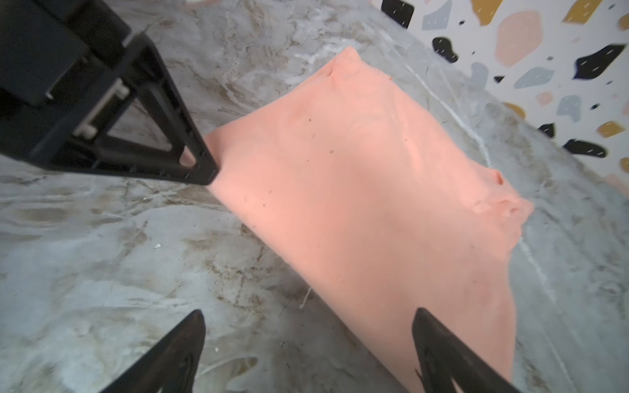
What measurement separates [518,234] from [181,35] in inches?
15.59

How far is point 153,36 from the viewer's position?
0.740 feet

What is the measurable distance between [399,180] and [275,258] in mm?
132

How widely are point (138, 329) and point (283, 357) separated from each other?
0.294ft

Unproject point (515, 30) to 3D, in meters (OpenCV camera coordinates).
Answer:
(0.283, -0.210, 0.303)

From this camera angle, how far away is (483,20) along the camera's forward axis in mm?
315

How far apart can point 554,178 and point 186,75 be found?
45.7cm

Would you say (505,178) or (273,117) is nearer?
(273,117)

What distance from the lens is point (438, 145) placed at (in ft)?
0.76

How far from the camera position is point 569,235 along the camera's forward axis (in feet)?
0.83

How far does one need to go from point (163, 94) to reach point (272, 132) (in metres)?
0.09

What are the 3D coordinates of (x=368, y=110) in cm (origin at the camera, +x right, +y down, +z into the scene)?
(6.1, -8.1, 22.8)

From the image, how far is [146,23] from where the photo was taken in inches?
9.07

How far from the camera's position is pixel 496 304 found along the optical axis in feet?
0.60

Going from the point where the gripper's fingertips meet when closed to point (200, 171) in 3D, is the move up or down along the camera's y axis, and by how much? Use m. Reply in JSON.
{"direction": "up", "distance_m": 0.065}

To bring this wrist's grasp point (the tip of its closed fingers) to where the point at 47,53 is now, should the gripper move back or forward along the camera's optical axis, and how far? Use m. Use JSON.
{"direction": "back", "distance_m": 0.018}

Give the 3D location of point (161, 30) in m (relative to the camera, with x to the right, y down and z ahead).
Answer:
(-0.154, -0.160, 0.231)

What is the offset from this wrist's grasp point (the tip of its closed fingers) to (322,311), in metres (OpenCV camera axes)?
(0.010, 0.029, 0.066)

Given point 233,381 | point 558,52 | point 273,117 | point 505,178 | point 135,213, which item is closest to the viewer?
point 233,381

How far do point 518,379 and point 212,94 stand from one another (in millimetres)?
348

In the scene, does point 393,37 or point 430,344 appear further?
point 393,37

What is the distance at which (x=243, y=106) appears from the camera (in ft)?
0.71

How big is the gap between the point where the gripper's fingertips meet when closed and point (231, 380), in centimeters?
8.2

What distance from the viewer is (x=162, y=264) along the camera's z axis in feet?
0.49

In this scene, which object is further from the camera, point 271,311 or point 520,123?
point 520,123

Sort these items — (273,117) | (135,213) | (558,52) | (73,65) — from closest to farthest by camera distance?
1. (73,65)
2. (135,213)
3. (273,117)
4. (558,52)

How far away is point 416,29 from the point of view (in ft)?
1.21
